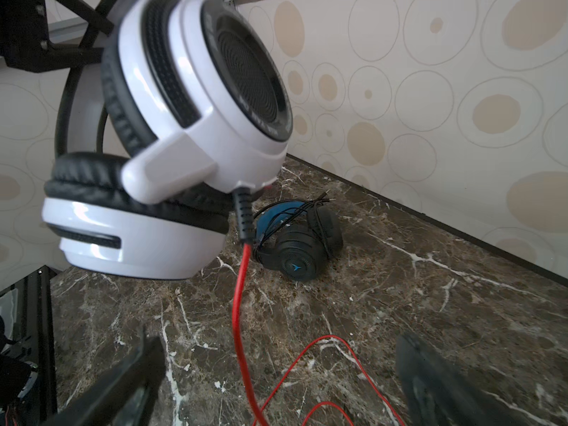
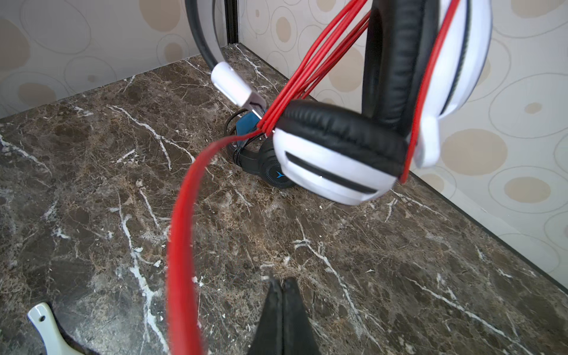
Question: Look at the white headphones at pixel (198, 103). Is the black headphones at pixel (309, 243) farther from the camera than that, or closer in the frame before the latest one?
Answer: Farther.

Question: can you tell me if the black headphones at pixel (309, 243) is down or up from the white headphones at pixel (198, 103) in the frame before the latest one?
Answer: Down.

